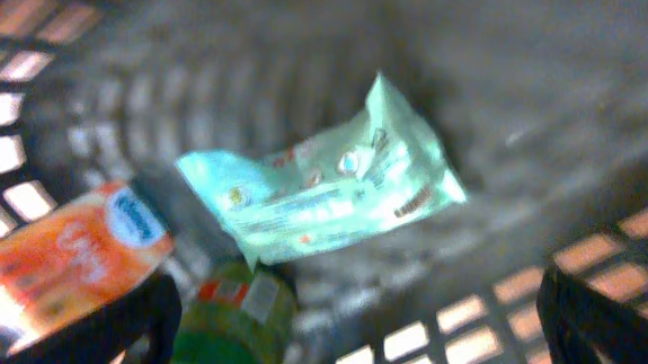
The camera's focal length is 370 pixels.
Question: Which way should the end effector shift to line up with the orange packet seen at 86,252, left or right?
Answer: Left!

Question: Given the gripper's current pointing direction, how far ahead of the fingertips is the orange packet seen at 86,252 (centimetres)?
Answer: Approximately 6.8 centimetres.

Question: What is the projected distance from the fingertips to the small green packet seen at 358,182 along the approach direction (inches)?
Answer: 3.2 inches forward.

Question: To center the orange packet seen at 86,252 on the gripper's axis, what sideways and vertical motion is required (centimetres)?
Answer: Move the gripper 13.4 centimetres left and 4.6 centimetres down.

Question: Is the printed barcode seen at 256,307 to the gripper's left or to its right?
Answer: Left for the printed barcode seen at 256,307.

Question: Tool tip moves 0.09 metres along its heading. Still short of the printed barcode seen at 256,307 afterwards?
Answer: No

